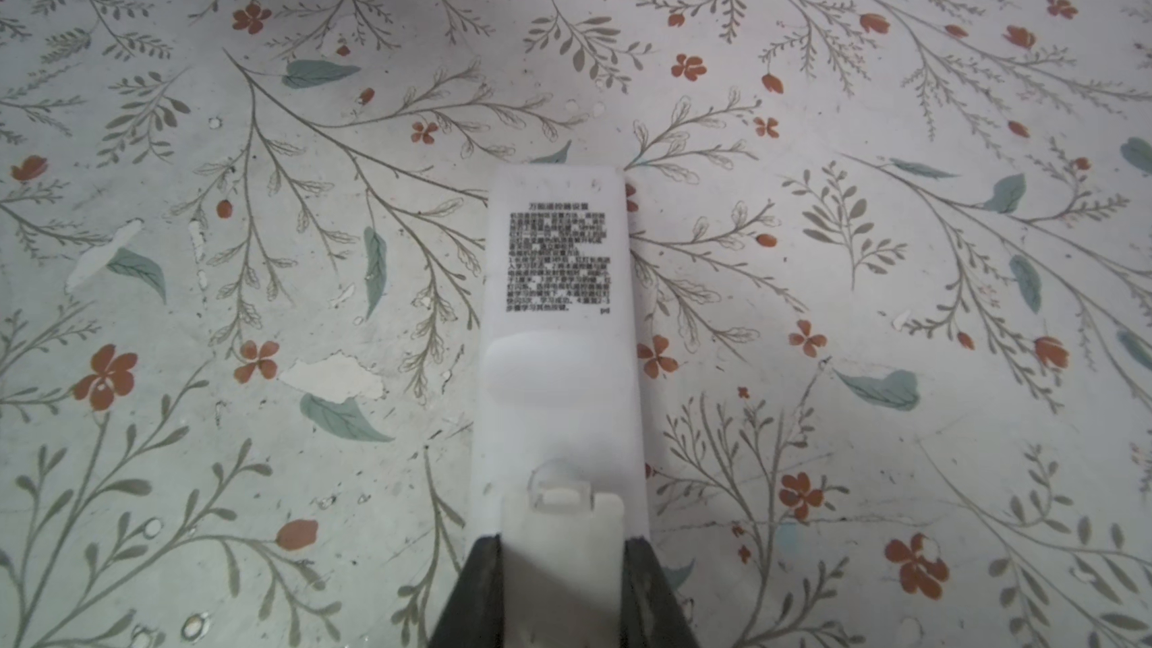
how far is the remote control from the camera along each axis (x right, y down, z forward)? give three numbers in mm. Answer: (0, 22, 129)
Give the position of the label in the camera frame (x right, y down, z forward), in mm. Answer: (-2, -15, 148)
